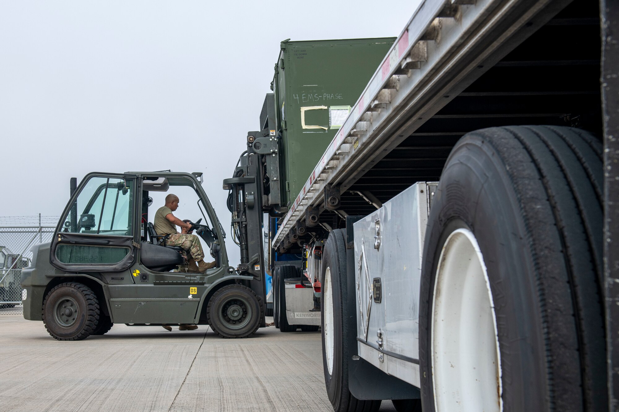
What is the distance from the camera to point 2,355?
8.06m

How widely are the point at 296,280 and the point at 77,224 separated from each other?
355 centimetres

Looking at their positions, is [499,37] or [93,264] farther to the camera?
[93,264]

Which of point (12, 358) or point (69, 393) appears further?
point (12, 358)

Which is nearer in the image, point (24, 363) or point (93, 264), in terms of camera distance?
point (24, 363)

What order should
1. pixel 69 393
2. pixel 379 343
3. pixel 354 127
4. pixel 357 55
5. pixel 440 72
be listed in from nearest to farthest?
pixel 440 72
pixel 379 343
pixel 354 127
pixel 69 393
pixel 357 55

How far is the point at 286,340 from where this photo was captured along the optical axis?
1000 centimetres

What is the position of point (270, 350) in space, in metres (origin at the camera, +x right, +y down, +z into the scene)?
(-0.50, 1.87, 8.50)

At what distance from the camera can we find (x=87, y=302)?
10.1 metres

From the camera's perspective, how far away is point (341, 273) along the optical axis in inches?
163

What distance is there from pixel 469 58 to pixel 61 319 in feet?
30.5

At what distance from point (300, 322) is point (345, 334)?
6167 mm

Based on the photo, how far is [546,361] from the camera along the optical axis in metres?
1.38

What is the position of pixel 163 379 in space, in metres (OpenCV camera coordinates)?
(-1.31, 1.56, 5.94)

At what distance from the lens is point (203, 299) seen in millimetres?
10461

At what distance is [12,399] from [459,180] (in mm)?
4296

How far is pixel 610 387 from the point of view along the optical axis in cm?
121

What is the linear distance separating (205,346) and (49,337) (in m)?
3.30

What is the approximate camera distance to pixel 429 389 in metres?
2.18

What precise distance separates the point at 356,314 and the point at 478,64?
208 cm

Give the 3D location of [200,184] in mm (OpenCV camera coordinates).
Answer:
(-1811, -360, 10961)

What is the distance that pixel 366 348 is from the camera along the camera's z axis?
362cm

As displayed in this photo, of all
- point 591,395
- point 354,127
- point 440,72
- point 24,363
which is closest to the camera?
point 591,395
